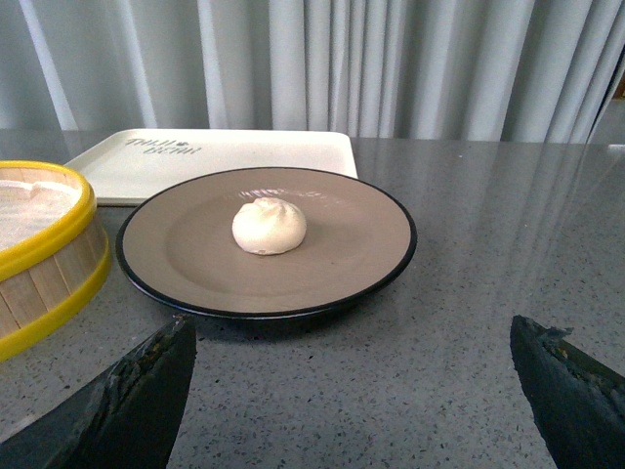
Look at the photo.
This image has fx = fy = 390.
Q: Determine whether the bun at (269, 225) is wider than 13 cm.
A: No
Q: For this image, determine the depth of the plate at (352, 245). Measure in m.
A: Close to 0.315 m.
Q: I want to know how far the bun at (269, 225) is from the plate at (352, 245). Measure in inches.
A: roughly 2.8 in
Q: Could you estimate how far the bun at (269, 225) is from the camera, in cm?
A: Around 29.3 cm.
